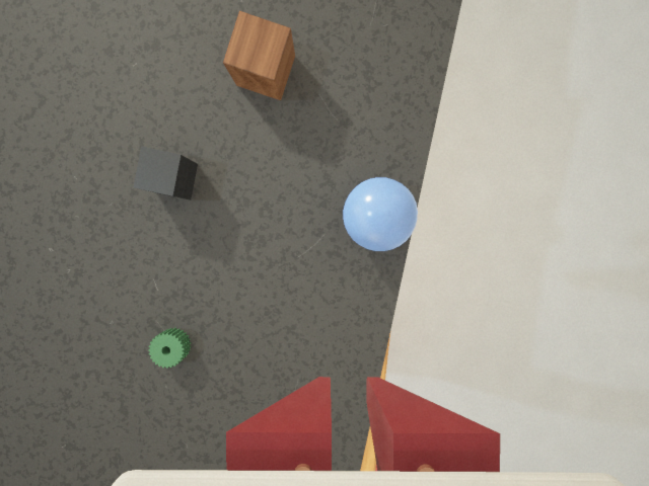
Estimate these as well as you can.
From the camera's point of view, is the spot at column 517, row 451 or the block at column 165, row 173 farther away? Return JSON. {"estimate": "spot at column 517, row 451"}
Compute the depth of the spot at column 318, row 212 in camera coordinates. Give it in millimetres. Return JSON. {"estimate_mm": 288}
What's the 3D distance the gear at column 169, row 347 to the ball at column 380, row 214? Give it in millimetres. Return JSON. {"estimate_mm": 203}
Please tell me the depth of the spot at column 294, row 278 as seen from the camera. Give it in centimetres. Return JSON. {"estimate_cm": 29.0}
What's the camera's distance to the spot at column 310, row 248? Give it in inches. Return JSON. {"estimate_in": 11.4}
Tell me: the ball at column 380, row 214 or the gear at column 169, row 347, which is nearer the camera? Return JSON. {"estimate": "ball"}
